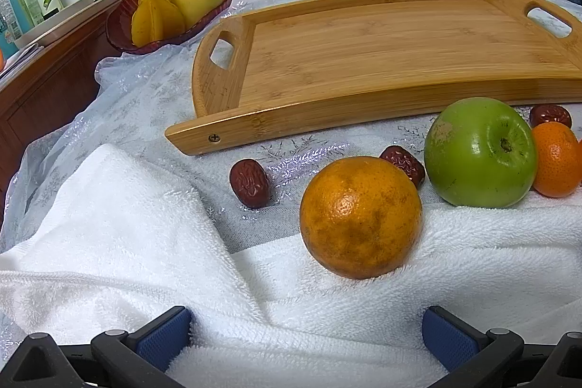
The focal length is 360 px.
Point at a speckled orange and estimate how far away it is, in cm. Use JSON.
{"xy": [359, 208], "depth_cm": 13.2}
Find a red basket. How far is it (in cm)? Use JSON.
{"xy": [119, 19], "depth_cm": 45.1}
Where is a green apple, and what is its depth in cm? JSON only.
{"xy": [481, 158], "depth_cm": 14.2}
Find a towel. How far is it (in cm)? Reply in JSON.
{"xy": [127, 244], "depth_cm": 16.9}
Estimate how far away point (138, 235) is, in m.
0.169
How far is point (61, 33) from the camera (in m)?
0.381
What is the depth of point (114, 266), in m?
0.165
